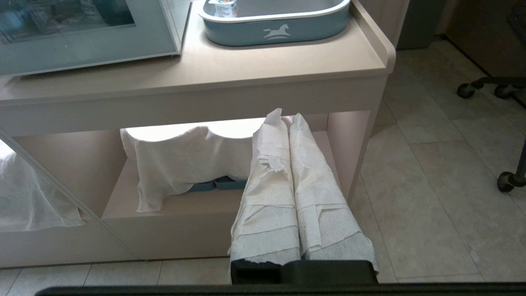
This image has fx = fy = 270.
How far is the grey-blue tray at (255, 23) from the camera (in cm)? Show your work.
Real size ≈ 31.3 cm
Edge pixels: (204, 23), (347, 23)
Apparent size = 347 − 204 = 143 px
Depth = focal length × real size ÷ apparent size = 270 × 31.3 ÷ 143 = 59.1 cm
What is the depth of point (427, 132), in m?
1.521
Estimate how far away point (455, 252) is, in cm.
110.3
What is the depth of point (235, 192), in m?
0.909
